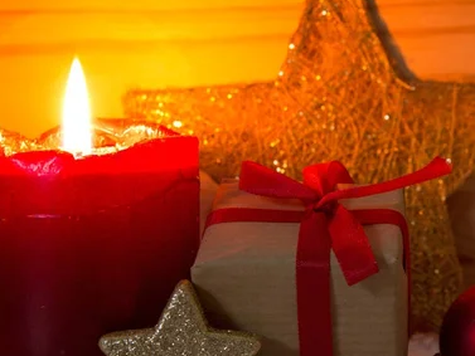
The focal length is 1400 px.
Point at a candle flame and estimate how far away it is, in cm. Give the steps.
Location: (76, 113)
Endpoints: (76, 58), (77, 154)
Apparent size = √((77 - 76)² + (154 - 58)²) = 96 px
True size ≈ 3.1 cm
Depth = focal length · true size / apparent size = 1400 · 3.1 / 96 = 45.2 cm
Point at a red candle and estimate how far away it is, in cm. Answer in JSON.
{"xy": [74, 253], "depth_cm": 42.5}
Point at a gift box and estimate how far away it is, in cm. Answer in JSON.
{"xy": [313, 282], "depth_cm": 41.7}
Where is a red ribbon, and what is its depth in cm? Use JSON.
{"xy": [319, 245], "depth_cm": 42.1}
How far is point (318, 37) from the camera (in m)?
0.533
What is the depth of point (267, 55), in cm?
55.2
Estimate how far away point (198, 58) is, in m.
0.553
